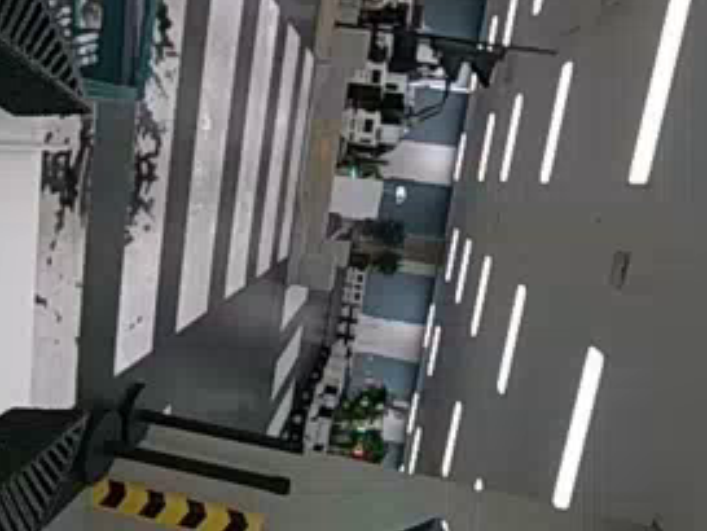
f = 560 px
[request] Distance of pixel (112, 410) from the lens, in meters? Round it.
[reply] 2.45 m.
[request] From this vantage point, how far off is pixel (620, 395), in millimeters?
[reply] 3662 mm.
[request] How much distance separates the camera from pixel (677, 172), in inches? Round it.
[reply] 136 in.
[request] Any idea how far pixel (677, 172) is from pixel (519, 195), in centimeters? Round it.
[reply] 400 cm.
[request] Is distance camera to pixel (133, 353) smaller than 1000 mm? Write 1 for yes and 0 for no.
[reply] 0
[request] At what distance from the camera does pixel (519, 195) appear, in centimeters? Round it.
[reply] 742 cm.
